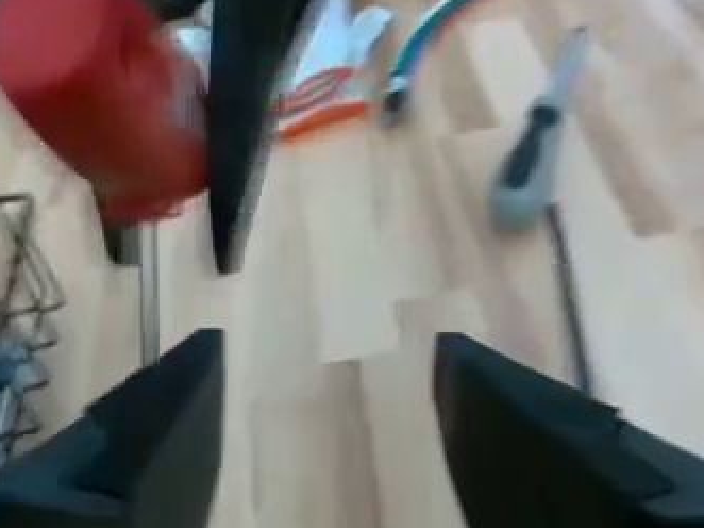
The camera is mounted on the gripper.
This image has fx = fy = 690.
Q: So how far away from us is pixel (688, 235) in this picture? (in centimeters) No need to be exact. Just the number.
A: 39
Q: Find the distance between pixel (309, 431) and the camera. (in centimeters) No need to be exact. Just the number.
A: 34
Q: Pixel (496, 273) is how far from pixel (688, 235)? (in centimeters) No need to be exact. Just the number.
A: 10
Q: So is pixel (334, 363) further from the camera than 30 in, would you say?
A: Nope.
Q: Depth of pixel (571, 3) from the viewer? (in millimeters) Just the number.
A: 538
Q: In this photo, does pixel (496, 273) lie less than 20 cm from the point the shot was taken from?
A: Nope.
